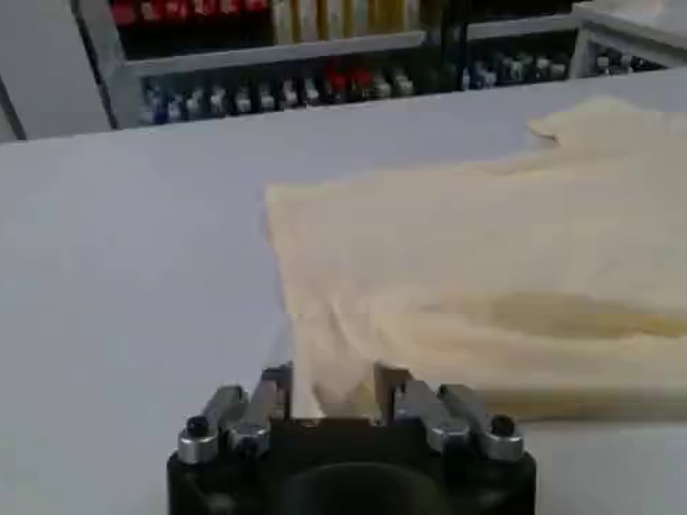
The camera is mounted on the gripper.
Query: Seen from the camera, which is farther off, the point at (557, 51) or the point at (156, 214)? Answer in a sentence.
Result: The point at (557, 51) is farther.
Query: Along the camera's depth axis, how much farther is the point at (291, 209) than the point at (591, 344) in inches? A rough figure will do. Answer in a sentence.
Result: That's about 6 inches.
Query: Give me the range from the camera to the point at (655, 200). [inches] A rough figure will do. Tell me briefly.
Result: 17 inches, roughly.
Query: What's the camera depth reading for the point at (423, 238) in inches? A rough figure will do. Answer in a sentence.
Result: I'd say 15 inches.
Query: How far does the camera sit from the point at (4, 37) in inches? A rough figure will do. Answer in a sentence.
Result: That's 67 inches.
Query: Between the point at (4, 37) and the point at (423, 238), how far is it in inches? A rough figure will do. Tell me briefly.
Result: Approximately 82 inches.
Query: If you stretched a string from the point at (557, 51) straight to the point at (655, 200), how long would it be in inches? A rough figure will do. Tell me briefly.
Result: Close to 54 inches.
